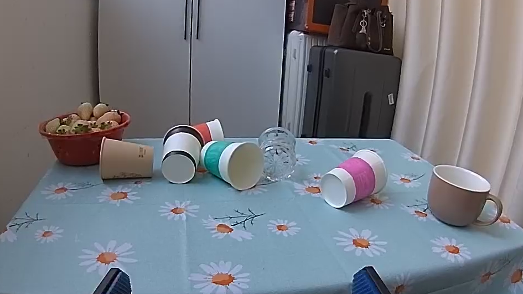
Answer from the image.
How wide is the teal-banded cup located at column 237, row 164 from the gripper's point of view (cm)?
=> about 6.5cm
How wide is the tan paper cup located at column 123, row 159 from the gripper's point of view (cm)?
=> about 5.9cm
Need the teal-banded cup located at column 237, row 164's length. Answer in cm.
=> about 9.3cm
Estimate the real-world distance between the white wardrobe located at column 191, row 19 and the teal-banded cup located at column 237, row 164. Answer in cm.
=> about 139.7cm
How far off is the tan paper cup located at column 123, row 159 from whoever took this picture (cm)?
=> about 51.2cm
